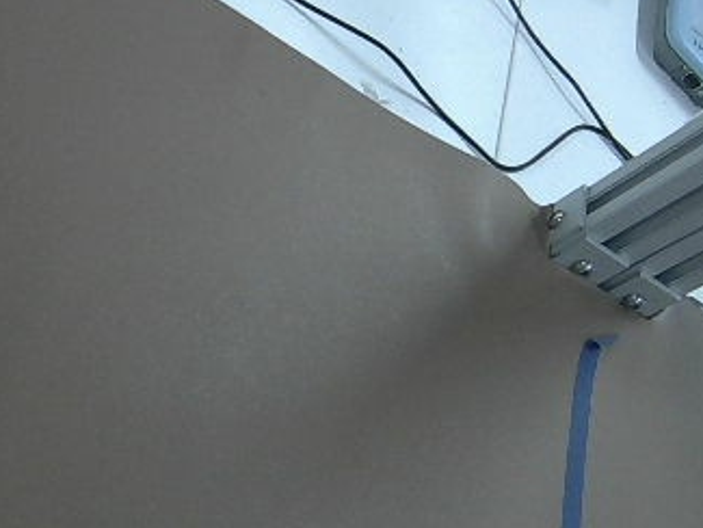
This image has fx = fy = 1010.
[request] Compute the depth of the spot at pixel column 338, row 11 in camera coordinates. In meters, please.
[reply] I'd say 0.641m.
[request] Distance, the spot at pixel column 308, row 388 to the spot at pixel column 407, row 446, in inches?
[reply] I'd say 1.8in.
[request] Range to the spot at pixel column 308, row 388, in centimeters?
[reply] Estimated at 36.6cm.
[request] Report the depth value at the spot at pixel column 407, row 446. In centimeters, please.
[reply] The camera is 38.1cm from the spot at pixel column 407, row 446.
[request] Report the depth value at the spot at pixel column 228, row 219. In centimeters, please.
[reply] About 37.9cm from the camera.
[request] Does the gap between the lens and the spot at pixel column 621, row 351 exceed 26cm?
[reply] Yes
